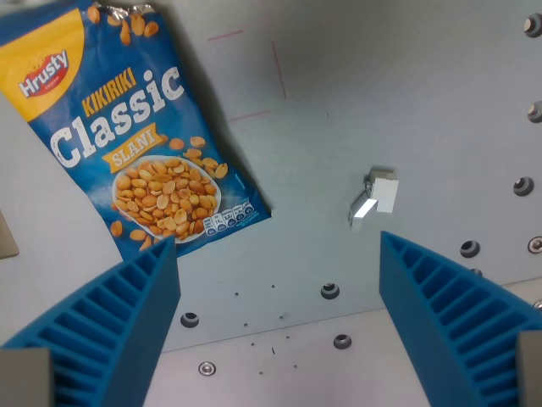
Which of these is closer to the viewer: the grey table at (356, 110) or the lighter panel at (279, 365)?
The grey table.

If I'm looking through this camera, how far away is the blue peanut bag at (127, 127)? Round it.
0.39 meters.

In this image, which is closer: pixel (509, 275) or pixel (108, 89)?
Pixel (108, 89).

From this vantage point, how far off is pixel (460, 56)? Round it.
0.41 meters.

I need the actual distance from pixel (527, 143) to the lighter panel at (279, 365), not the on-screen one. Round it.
0.31 meters.

